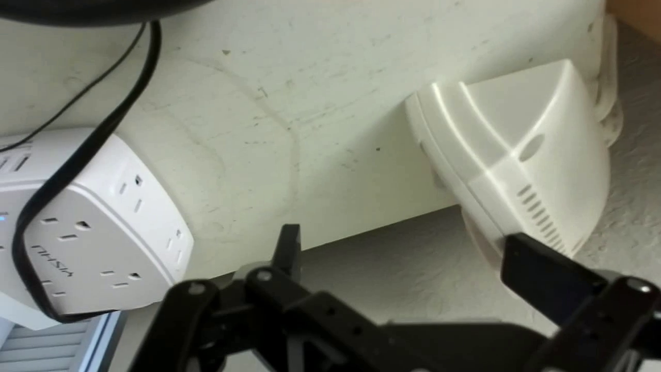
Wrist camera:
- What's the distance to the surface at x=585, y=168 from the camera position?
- Roughly 17.9 centimetres from the viewpoint.
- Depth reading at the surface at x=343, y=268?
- Maybe 28.8 centimetres.
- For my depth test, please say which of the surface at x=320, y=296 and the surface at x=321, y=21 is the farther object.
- The surface at x=321, y=21 sits farther back.
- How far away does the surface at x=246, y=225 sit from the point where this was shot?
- The surface at x=246, y=225 sits about 24.8 centimetres away.
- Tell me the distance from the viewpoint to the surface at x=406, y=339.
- That's 8.7 centimetres.
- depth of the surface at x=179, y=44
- It's roughly 16.2 centimetres from the lens.
